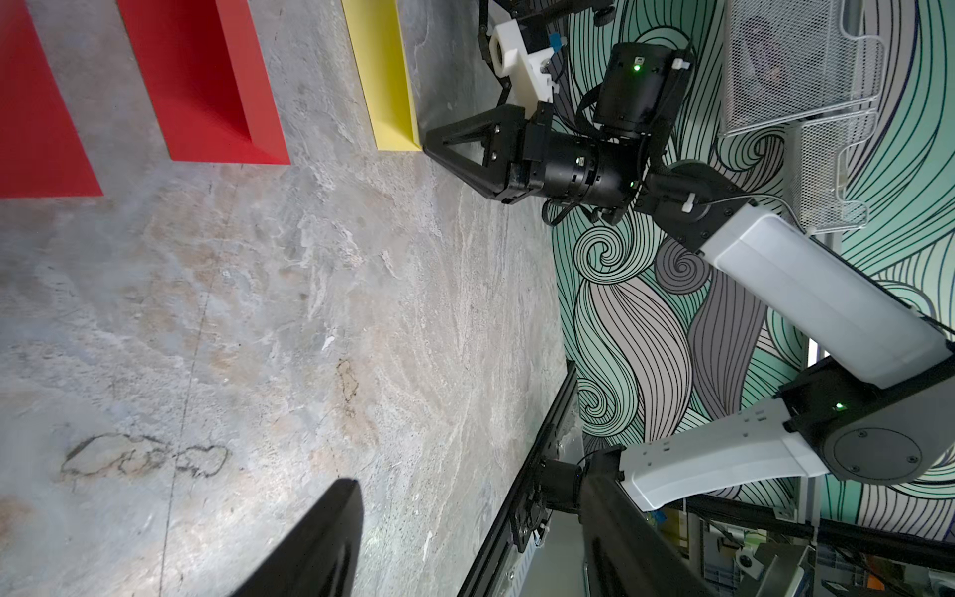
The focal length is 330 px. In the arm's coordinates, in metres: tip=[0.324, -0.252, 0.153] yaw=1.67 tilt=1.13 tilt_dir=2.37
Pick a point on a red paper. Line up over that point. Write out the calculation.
Red paper: at (194, 40)
Spot straight below the gripper: (227, 434)
Offset right in the picture ≈ -0.034 m
Offset up in the picture ≈ 0.182 m
Picture right, in the arm's axes = (cos(yaw), sin(yaw)) = (cos(1.67), sin(1.67)) = (-0.099, 0.995)
Picture up, in the arm's axes = (-sin(yaw), cos(yaw)) = (-0.995, -0.099)
Move = offset right · picture right + offset up · picture up = -0.034 · (-0.099, 0.995) + 0.182 · (-0.995, -0.099) = (-0.178, -0.052) m
Target = tip + move = (0.324, -0.252) + (-0.178, -0.052) = (0.146, -0.304) m
Distance to move = √((-0.178)² + (-0.052)²) = 0.185 m
Lined up to begin with (within 0.02 m)? 0.185 ≥ 0.02, so no
